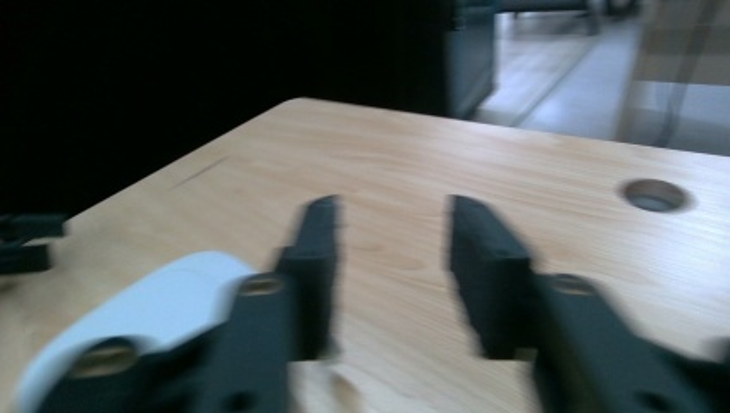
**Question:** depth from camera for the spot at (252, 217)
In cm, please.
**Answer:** Approximately 39.2 centimeters

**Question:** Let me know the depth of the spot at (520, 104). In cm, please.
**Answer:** Approximately 186.8 centimeters

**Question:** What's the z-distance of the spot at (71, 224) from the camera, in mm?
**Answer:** Approximately 446 millimeters

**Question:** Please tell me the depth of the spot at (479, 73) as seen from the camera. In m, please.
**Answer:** Approximately 1.807 meters

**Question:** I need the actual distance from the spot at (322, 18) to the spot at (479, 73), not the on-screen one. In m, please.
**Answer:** Approximately 1.005 meters

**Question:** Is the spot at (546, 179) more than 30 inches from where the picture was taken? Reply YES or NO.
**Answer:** NO

